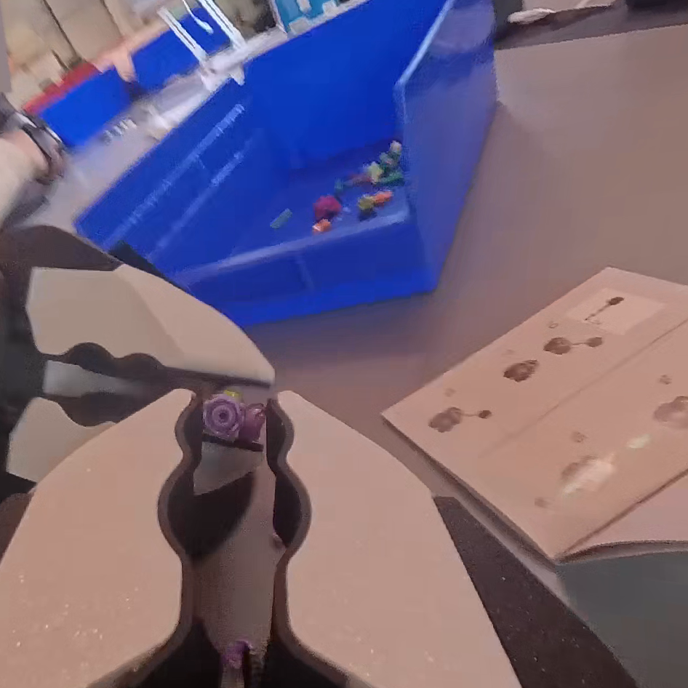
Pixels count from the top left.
From the camera's viewpoint, the farther of the spot at pixel 473,177 and the spot at pixel 254,277 is the spot at pixel 473,177.
Measured from the camera, the spot at pixel 323,647 is 66 mm away.
The distance from the camera to the spot at pixel 600,403 comes out to 223 mm.
The distance from the spot at pixel 278,305 to the spot at pixel 12,377 is 188 mm.
Relative to the camera, the spot at pixel 12,377 sits at a depth of 180 mm.
The estimated depth of the spot at pixel 209,8 from the camera is 1209 mm.
Measured from the camera, the spot at pixel 278,305 is 351 mm away.
The actual distance between the spot at pixel 600,403 and the spot at pixel 323,647 is close to 180 mm.
